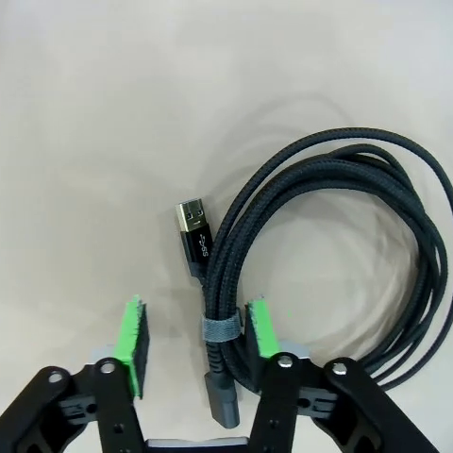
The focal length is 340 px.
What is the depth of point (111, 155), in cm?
14.8
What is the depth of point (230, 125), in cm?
14.9
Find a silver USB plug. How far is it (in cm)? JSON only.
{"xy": [195, 231], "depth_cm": 14.7}
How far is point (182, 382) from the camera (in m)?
0.17
